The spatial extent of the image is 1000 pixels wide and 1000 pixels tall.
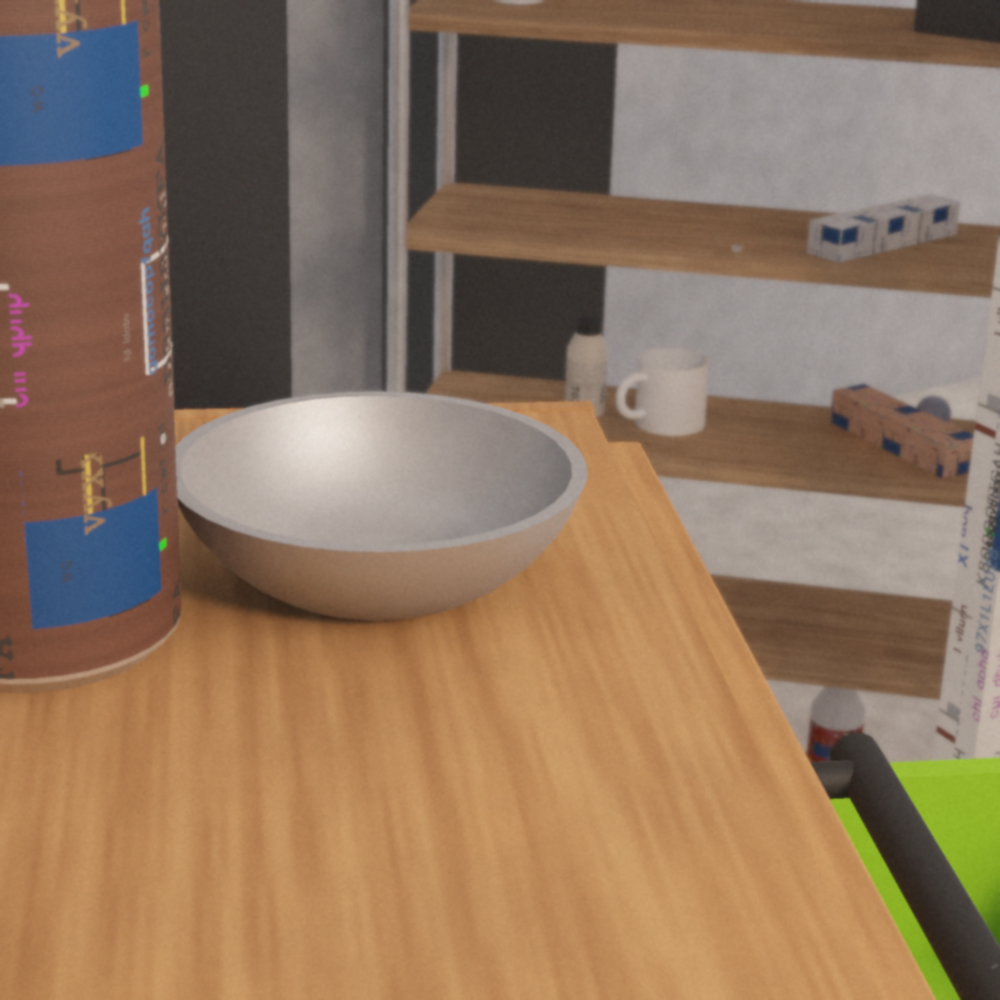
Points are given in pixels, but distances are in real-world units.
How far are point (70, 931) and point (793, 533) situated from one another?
2.94 metres

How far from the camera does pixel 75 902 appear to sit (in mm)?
306

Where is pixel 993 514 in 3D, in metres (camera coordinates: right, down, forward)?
(0.400, 0.012, 1.655)

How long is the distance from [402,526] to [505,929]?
13.8 centimetres

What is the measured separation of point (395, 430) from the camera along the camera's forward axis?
0.44m

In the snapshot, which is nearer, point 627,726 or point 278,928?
point 278,928

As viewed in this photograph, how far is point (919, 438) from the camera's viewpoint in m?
2.18

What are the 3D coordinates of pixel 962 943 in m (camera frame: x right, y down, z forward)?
(0.083, 0.080, 0.369)

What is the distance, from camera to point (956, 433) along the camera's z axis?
2177 mm

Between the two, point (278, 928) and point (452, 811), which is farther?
point (452, 811)

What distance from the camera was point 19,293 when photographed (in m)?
0.33

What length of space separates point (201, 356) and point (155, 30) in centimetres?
90.5

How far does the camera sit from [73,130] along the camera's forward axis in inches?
12.82

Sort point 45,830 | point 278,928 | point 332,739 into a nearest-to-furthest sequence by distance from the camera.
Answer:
point 278,928 < point 45,830 < point 332,739

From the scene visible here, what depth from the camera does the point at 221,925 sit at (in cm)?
30.1

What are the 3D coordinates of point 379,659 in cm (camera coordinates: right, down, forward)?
(-2.2, 3.0, 38.0)

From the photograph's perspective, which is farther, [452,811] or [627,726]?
[627,726]

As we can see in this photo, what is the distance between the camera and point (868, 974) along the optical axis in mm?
295

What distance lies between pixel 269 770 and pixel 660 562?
11.3cm

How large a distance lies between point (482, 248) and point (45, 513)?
1.80m

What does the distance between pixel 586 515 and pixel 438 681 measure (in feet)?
0.27

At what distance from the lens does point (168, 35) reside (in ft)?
3.78

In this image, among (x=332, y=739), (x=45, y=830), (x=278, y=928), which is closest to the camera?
(x=278, y=928)
